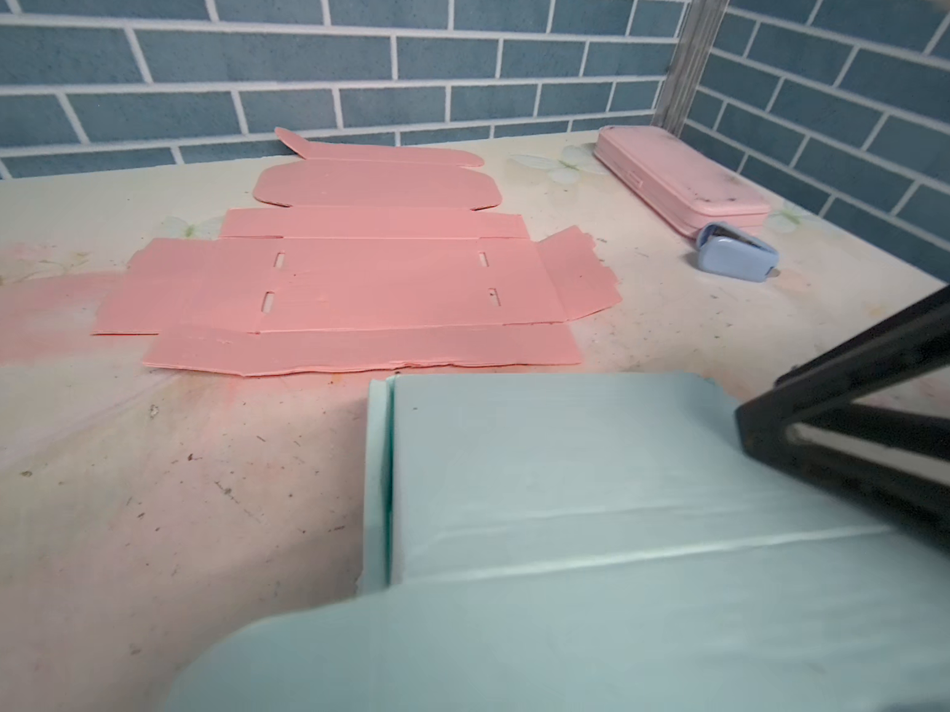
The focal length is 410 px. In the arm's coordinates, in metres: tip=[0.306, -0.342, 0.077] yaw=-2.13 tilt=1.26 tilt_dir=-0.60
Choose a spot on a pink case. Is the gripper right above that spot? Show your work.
Pink case: at (676, 178)
Where the gripper would land: (460, 689)
Gap right in the image ~ 0.191 m
Gap up in the image ~ 0.375 m
Image right, in the arm's axes = (cos(yaw), sin(yaw)) = (cos(-2.13), sin(-2.13)) = (-0.531, -0.848)
Image up, in the arm's axes = (-sin(yaw), cos(yaw)) = (0.848, -0.531)
Move = gap right * image right + gap up * image up = 0.191 * (-0.531, -0.848) + 0.375 * (0.848, -0.531) = (0.217, -0.361) m
New position = tip + move = (0.306, -0.342) + (0.217, -0.361) = (0.523, -0.703) m
Length of the move = sqrt(0.217**2 + (-0.361)**2) = 0.421 m
Lined up (within 0.02 m)? 0.421 >= 0.02, so no
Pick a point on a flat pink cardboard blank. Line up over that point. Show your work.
Flat pink cardboard blank: at (350, 281)
Where the gripper would land: (460, 689)
Gap right in the image ~ -0.085 m
Gap up in the image ~ 0.216 m
Image right, in the arm's axes = (cos(yaw), sin(yaw)) = (cos(-2.13), sin(-2.13)) = (-0.531, -0.848)
Image up, in the arm's axes = (-sin(yaw), cos(yaw)) = (0.848, -0.531)
Move = gap right * image right + gap up * image up = -0.085 * (-0.531, -0.848) + 0.216 * (0.848, -0.531) = (0.228, -0.043) m
New position = tip + move = (0.306, -0.342) + (0.228, -0.043) = (0.534, -0.385) m
Length of the move = sqrt(0.228**2 + (-0.043)**2) = 0.232 m
Lined up before moving (within 0.02 m)? 0.232 >= 0.02, so no
